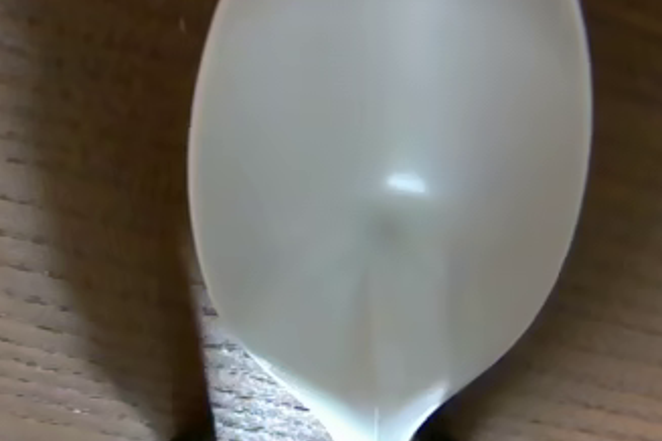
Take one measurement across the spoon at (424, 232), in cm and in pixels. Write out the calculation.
Real size: about 4.0 cm
Edge pixels: (195, 232), (571, 232)
Size in pixels = 571 - 195 = 376 px
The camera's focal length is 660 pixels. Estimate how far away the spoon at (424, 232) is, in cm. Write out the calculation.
Depth = focal length * real size / size in pixels = 660 * 4.0 / 376 = 7.0 cm
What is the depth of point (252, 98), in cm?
6.3
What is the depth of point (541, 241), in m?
0.070
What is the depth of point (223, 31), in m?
0.061
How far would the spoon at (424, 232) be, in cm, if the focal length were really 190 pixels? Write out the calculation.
Depth = focal length * real size / size in pixels = 190 * 4.0 / 376 = 2.0 cm
